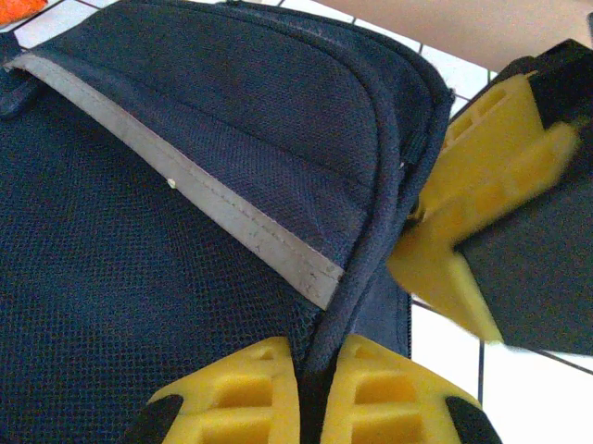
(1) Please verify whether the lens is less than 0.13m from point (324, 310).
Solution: yep
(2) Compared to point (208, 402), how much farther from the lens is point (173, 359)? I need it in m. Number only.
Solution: 0.051
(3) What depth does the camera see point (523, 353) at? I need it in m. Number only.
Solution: 0.280
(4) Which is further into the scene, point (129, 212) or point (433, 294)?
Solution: point (129, 212)
